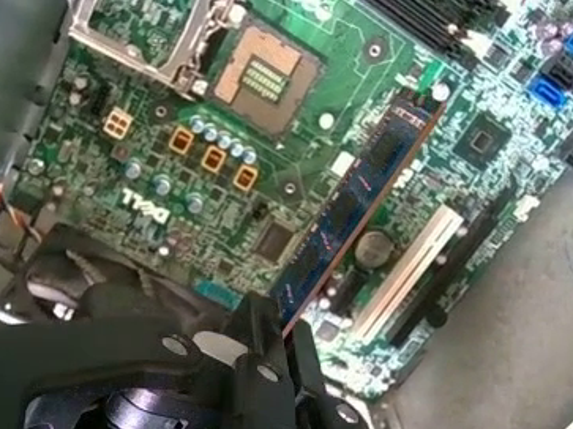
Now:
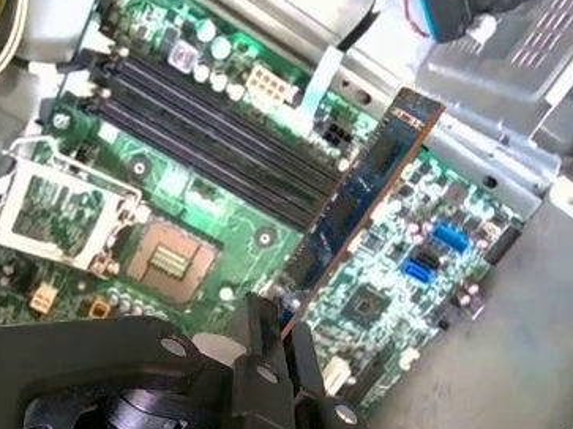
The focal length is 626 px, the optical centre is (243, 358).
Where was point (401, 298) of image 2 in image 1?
[523, 131]
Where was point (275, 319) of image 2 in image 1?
on the gripper
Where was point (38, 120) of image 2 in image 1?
out of view
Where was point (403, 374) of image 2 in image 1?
[518, 227]
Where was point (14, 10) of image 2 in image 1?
out of view
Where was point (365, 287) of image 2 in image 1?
[484, 116]
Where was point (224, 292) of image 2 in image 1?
[325, 119]
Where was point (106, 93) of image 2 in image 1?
out of view
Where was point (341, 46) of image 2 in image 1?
out of view
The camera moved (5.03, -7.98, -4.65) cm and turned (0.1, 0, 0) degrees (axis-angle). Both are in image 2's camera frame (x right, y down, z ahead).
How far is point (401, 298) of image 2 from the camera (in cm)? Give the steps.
In image 1: (523, 131)
Lens distortion: small
Corrected for the turn = (523, 131) rotated by (-0.1, 0, 0) degrees = (523, 132)
Shift in y = 132 - 298 = -166 px
Pixels from centre = 132 - 358 = -226 px
Depth = (focal length * move down - pixels from centre * move ahead) / shift = (626 * (-7.98) - (-226) * (-4.65)) / (-166) = (-4995.48 - 1050.9) / (-166) = -6046.38 / (-166) = 36.4 cm
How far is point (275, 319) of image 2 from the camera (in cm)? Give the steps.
In image 1: it moves with the camera, so can't triangulate
Depth by eye ~ 15.4 cm
